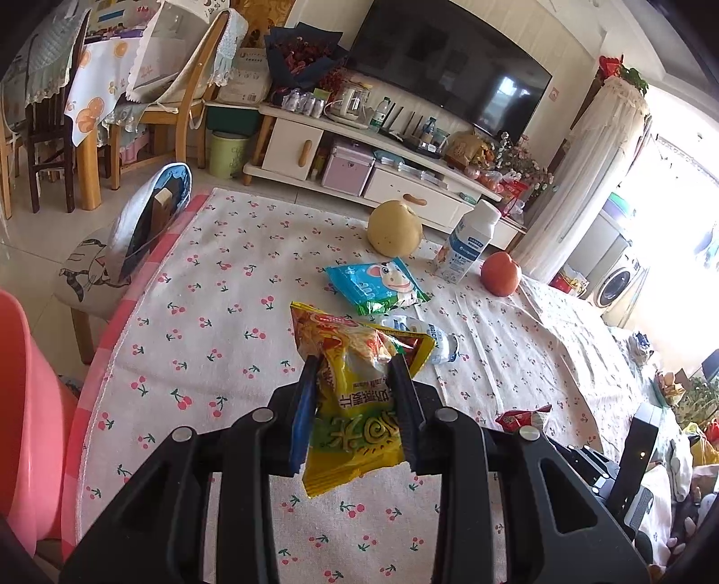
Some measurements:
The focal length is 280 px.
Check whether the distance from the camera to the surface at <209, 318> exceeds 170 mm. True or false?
True
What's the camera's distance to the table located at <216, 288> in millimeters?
246 mm
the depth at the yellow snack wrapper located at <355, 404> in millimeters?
100 mm
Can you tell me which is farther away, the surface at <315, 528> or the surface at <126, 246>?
The surface at <126, 246>
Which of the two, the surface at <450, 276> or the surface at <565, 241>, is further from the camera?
The surface at <565, 241>
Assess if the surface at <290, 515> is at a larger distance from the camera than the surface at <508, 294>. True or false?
False
